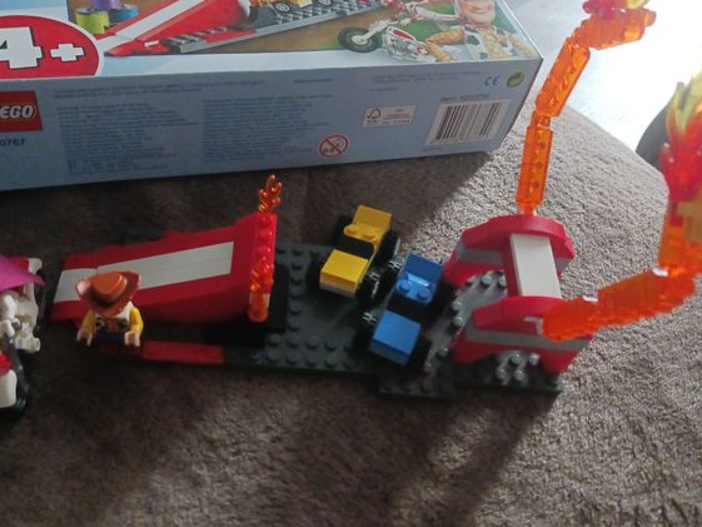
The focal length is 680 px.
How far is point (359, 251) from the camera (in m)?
0.302
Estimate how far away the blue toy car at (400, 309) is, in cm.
29.2
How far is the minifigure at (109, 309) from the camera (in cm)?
25.3
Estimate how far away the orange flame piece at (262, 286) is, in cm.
25.7
